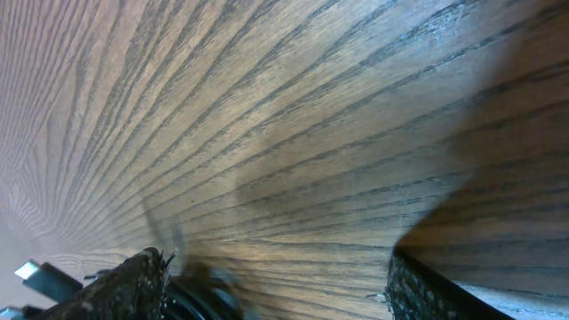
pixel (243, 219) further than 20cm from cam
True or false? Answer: false
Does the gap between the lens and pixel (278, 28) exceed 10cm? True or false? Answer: false
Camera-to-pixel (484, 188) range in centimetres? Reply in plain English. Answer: About 7cm.
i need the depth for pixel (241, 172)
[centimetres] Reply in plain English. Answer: The depth is 12cm.
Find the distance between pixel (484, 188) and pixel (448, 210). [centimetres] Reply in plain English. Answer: Estimated: 1cm.
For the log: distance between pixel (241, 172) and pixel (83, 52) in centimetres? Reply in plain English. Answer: My estimate is 11cm.
